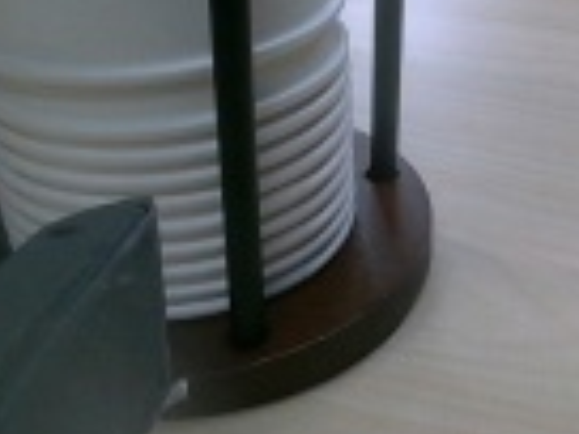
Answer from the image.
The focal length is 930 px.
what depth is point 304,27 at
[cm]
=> 17 centimeters
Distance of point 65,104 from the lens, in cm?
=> 17 centimeters
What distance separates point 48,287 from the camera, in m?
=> 0.08 meters
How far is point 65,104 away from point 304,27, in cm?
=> 4 centimeters
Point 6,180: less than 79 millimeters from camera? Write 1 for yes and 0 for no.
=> 0
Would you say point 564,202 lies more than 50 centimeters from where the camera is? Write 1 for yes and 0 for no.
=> 0
